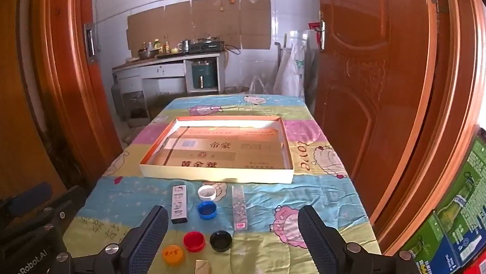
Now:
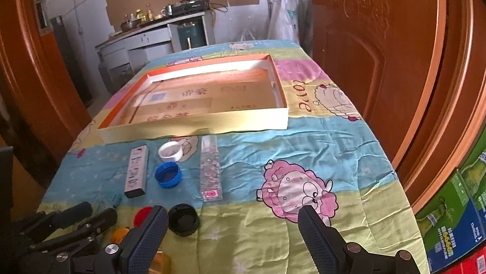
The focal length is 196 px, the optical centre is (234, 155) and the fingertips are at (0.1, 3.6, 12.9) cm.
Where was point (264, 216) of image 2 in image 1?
[274, 241]
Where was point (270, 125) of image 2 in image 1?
[280, 180]
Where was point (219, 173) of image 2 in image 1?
[246, 212]
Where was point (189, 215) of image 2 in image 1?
[224, 239]
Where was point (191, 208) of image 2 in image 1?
[228, 234]
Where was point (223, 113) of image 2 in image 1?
[246, 169]
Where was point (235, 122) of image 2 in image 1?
[255, 176]
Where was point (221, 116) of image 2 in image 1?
[245, 171]
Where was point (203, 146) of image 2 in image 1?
[233, 192]
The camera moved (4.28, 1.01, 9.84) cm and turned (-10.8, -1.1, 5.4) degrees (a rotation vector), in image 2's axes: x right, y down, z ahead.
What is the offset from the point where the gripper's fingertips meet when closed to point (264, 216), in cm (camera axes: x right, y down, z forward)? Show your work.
Same point in image 1: (274, 241)
Lens distortion: too large to triangulate
Estimated depth ≈ 17.0 cm
Right of the camera ≈ 2.7 cm
Down from the camera ≈ 5.5 cm
Offset = (right, down, depth) − fingertips = (2.7, 5.5, 17.0) − (0.1, 3.6, 12.9) = (2.6, 1.9, 4.1) cm
Between the fingers? no
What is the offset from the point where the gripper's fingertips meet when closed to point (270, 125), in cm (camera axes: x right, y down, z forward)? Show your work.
Same point in image 1: (280, 180)
Lens distortion: small
Corrected for the turn = (280, 180) rotated by (10.8, 1.1, -5.4) degrees = (284, 138)
Disparity in x = 284 − 270 = 14 px
Pixels from centre = 284 − 234 = 50 px
Depth = (focal length × move right − pixels from centre × move ahead) / disparity = (196 × 4.28 − 50 × 9.84) / 14 = (838.88 − 492) / 14 = 346.88 / 14 = 24.8 cm
Right of the camera = (x − centre x) × depth / focal length = (270 − 234) × 24.8 / 196 = 4.6 cm
Down from the camera = (y − centre y) × depth / focal length = (125 − 155) × 24.8 / 196 = -3.8 cm
Offset = (right, down, depth) − fingertips = (4.6, -3.8, 24.8) − (0.1, 3.6, 12.9) = (4.5, -7.4, 11.9) cm
Between the fingers? no
